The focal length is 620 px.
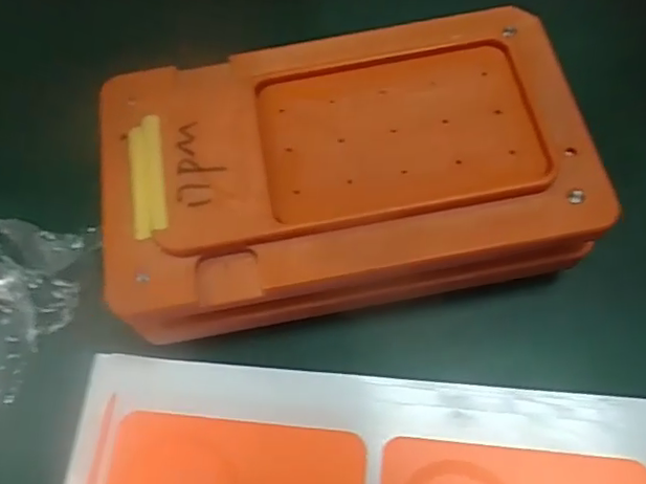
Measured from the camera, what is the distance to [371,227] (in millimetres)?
244

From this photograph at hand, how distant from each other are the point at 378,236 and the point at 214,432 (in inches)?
4.55

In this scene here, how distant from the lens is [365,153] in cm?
25.3

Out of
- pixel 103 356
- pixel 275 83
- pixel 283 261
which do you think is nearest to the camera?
pixel 283 261

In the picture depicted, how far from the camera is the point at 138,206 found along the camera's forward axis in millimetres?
248

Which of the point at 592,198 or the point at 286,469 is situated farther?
the point at 286,469

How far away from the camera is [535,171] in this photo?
24.4 centimetres

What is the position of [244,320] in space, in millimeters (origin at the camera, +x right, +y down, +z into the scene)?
(-34, 34, 270)

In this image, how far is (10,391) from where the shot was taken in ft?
0.933

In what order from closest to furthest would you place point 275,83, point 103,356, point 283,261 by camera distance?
point 283,261 < point 275,83 < point 103,356

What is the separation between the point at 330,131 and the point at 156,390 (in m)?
0.149

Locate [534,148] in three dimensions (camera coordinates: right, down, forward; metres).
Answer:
(0.084, -0.038, 0.248)

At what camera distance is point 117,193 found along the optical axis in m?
0.254

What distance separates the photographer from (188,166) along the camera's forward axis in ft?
0.820

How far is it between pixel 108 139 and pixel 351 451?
16.9 cm

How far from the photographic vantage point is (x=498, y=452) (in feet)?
0.870

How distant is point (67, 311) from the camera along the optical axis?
291 mm

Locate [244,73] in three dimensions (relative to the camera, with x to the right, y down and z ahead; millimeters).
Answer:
(-35, -74, 272)

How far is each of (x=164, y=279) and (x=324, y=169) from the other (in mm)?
76

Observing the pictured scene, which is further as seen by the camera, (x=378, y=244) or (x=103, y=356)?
(x=103, y=356)

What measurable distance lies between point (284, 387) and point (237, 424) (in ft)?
0.161

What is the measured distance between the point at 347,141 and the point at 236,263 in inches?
2.64
